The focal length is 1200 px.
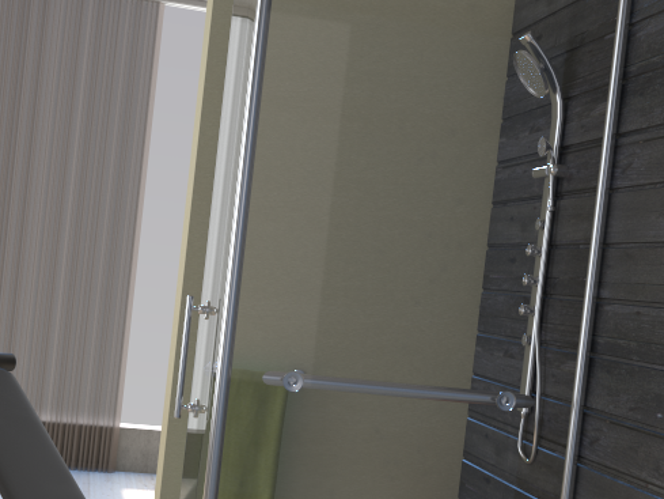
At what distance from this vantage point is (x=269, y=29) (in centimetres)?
260

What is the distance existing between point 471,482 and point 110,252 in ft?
15.1

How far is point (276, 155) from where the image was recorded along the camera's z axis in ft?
8.53

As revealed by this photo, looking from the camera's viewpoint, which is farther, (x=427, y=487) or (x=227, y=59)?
(x=227, y=59)

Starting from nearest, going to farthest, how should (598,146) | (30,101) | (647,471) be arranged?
(647,471) → (598,146) → (30,101)

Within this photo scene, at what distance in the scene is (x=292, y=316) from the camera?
2604mm

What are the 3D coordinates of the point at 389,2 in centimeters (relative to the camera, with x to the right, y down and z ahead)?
(12, -53, 265)

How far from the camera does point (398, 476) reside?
265 cm

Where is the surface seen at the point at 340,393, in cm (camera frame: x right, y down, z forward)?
(2, 32, 262)

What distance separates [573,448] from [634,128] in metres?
0.74

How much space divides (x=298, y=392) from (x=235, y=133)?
60 cm

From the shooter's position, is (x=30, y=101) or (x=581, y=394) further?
(x=30, y=101)

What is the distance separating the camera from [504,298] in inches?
106

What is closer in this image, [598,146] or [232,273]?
[232,273]

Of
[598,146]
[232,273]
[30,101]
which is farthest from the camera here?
[30,101]

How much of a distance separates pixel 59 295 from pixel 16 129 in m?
0.96

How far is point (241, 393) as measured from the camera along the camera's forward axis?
8.47 ft

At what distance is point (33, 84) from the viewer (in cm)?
692

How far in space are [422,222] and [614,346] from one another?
1.66 feet

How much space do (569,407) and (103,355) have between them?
464cm

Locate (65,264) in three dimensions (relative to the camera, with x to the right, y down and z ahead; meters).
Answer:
(-1.52, 0.09, 6.96)

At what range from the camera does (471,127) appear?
2.69 meters

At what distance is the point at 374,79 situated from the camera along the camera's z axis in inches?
104
